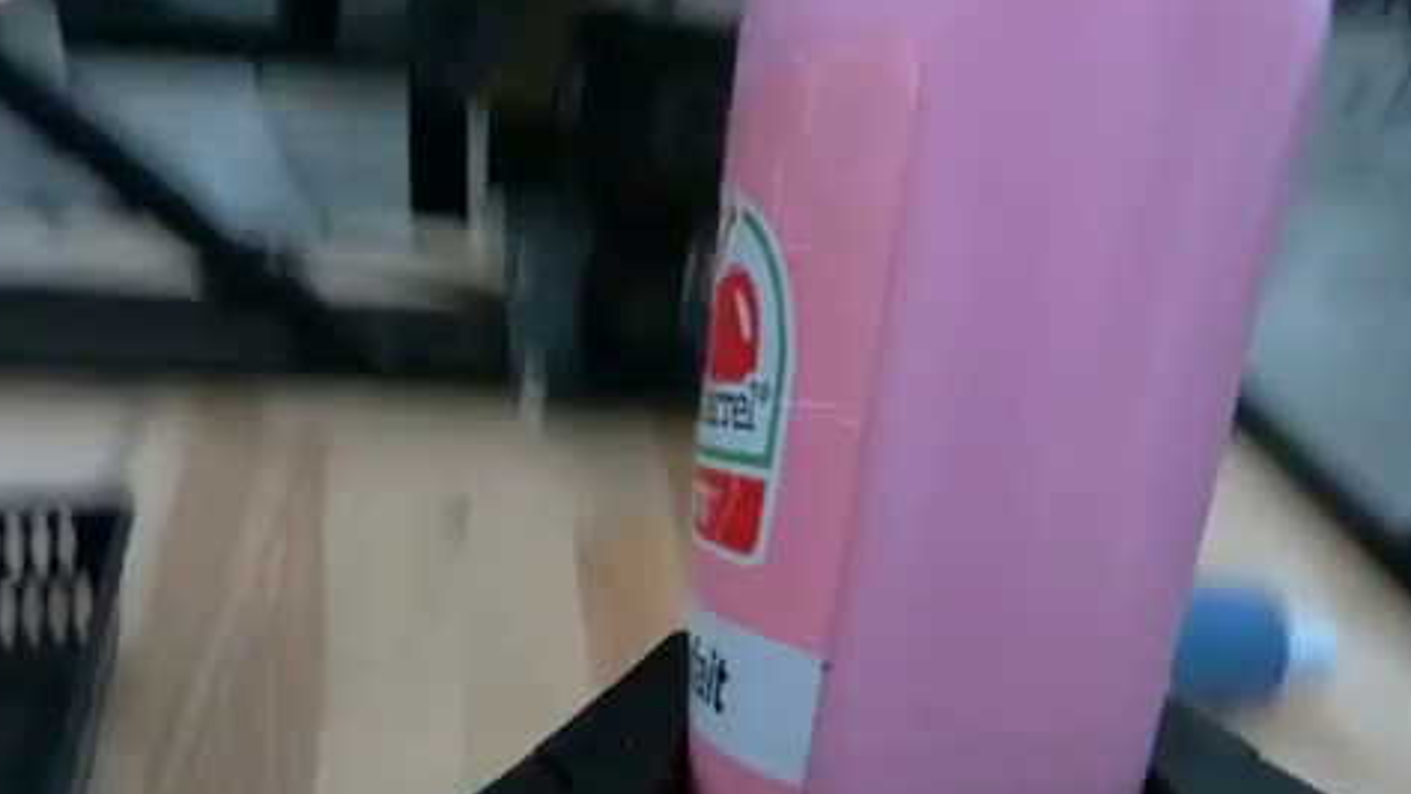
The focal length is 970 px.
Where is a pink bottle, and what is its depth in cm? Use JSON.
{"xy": [1018, 129], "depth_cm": 5.9}
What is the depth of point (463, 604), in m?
0.367
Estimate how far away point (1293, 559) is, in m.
0.489
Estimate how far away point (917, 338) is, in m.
0.062
